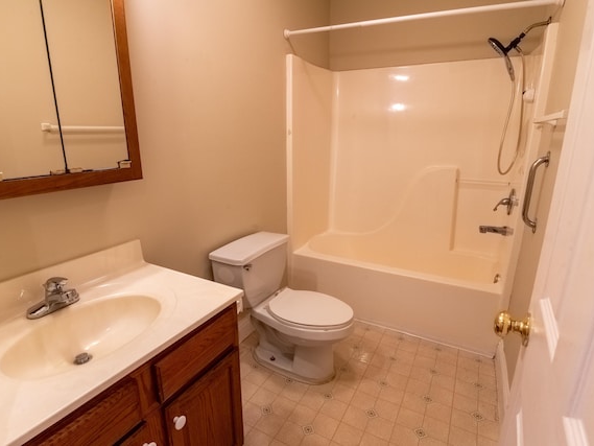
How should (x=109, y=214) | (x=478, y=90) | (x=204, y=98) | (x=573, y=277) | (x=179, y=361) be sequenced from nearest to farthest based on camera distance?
(x=573, y=277) < (x=179, y=361) < (x=109, y=214) < (x=204, y=98) < (x=478, y=90)

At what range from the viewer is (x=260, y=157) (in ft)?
6.91

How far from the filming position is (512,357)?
168cm

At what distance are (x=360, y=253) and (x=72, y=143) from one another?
93.5 inches

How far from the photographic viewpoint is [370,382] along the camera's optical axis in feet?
6.16

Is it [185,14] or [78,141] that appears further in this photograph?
[185,14]

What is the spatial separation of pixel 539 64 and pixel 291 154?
60.7 inches

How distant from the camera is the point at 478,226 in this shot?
2618 millimetres

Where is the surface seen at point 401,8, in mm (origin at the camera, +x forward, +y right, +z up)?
(2532, 783, 1609)

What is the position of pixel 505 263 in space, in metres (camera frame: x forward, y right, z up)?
(2.08, 1.28, -0.25)

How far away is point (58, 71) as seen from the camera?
107 centimetres

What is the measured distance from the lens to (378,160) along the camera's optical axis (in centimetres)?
287

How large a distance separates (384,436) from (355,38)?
2.76 m

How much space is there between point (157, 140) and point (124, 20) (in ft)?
1.47

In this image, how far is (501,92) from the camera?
2388 mm

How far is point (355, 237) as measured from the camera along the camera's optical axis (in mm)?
3031

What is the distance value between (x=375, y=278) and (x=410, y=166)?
3.38ft

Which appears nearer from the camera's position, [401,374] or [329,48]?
[401,374]

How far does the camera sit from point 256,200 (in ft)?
6.96

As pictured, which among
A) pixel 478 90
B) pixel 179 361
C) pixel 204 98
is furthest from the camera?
pixel 478 90

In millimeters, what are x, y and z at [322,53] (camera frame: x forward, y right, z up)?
(2721, 202, 1373)

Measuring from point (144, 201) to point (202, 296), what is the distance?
0.54m

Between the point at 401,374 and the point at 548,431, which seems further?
the point at 401,374
